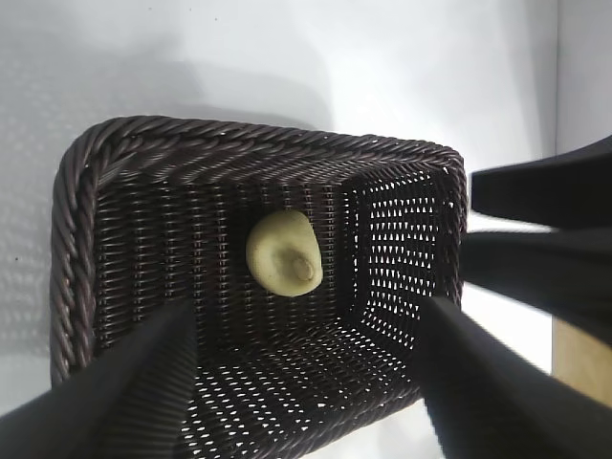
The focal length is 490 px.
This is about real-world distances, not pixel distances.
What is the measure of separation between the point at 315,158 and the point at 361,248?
156 mm

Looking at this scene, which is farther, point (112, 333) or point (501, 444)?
point (112, 333)

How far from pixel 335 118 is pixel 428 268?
154mm

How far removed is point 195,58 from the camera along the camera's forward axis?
34.2 centimetres

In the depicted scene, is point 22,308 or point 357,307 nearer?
point 22,308

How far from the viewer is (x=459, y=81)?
545 mm

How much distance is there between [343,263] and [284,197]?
0.269 feet

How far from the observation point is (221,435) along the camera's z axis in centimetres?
28.5

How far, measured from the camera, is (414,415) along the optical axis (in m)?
0.532

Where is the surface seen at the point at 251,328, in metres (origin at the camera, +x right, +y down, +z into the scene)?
(-0.044, 0.082, 0.363)

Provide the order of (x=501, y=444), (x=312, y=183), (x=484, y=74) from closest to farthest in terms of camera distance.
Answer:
1. (x=501, y=444)
2. (x=312, y=183)
3. (x=484, y=74)

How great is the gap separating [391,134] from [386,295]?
0.541 feet

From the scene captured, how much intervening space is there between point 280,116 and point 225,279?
136 millimetres

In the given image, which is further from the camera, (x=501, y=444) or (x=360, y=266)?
(x=360, y=266)

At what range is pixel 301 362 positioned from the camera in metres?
0.351

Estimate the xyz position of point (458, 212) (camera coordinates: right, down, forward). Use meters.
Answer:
(0.103, -0.002, 0.350)

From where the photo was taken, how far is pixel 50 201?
28.7 centimetres

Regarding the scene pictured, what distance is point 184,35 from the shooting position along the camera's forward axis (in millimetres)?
336

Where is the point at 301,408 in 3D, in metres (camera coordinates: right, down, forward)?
(-0.007, 0.119, 0.306)

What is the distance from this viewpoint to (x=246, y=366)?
33.7cm

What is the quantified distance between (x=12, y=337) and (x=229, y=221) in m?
0.144

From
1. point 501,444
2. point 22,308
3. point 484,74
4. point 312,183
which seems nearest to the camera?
point 501,444

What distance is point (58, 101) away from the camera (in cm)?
28.8
